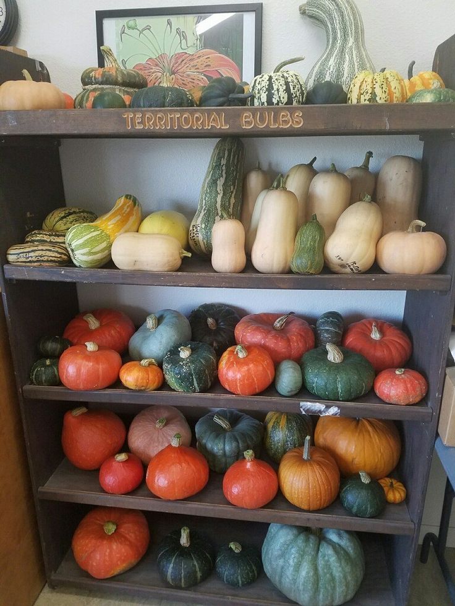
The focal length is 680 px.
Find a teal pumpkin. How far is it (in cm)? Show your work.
Position in the image: (313, 563)
Edges: (262, 548), (362, 578)
Size in pixels = √((362 - 262)² + (578 - 548)²) = 104 px
Actual size ≈ 31.9 cm
Distance = focal length · actual size / size in pixels = 680 · 31.9 / 104 = 208.6 cm
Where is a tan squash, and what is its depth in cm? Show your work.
Position in the image: (276, 231)
Edges: (269, 272), (282, 176)
Size in pixels = √((282 - 269)² + (272 - 176)²) = 97 px
Actual size ≈ 26.7 cm
Distance = focal length · actual size / size in pixels = 680 · 26.7 / 97 = 187.2 cm
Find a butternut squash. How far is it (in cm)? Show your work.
Position in the image: (399, 192)
Edges: (394, 231), (402, 155)
Size in pixels = √((402 - 394)² + (231 - 155)²) = 76 px
Actual size ≈ 21.7 cm
Distance = focal length · actual size / size in pixels = 680 · 21.7 / 76 = 194.2 cm
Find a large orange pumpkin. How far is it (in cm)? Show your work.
Position in the image: (360, 444)
Edges: (314, 431), (399, 456)
Size in pixels = √((399 - 314)² + (456 - 431)²) = 89 px
Actual size ≈ 27.9 cm
Distance = focal length · actual size / size in pixels = 680 · 27.9 / 89 = 213.2 cm
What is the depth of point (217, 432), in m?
2.190
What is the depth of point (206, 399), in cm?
197.2
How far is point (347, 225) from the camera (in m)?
1.842
